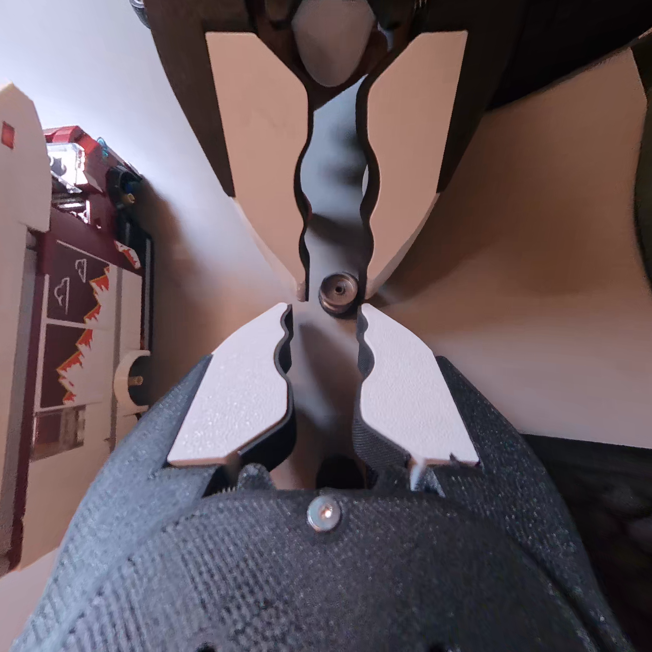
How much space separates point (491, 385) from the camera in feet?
0.466

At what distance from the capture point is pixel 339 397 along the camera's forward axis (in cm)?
14.6

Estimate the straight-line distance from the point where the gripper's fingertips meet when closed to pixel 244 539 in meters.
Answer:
0.109

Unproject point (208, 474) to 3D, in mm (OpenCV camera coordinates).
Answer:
(-26, 32, 59)

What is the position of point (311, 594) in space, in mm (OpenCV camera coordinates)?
(-2, 40, 41)

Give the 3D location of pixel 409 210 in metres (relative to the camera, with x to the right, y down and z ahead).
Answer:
(0.031, -0.043, 0.102)

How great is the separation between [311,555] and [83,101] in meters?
0.279

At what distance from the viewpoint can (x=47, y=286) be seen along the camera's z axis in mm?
101

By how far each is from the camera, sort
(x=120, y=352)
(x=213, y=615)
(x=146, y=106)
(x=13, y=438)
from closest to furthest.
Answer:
(x=213, y=615), (x=13, y=438), (x=120, y=352), (x=146, y=106)

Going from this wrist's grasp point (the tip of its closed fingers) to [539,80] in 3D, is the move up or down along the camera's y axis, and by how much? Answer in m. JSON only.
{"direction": "up", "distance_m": 0.133}

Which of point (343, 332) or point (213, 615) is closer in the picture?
point (213, 615)

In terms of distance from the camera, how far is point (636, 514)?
0.369ft

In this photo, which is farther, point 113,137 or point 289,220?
point 113,137

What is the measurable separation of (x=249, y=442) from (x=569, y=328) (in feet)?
0.551

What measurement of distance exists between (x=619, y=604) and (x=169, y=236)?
272 millimetres

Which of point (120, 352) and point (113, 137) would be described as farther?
point (113, 137)

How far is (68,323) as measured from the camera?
0.355ft

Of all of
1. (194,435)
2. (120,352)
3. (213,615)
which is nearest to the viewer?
(213,615)

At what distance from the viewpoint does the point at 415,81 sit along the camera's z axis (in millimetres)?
79

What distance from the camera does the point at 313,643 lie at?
37 mm

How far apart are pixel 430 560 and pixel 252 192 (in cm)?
10.8

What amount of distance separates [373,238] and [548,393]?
121mm

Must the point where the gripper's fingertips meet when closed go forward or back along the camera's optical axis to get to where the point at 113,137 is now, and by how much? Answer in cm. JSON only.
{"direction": "forward", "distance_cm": 3.1}

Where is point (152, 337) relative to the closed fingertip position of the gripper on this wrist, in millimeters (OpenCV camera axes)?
(-98, 16, 12)

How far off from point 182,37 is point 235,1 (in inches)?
0.64

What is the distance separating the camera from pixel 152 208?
6.58 inches

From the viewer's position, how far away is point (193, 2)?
0.222ft
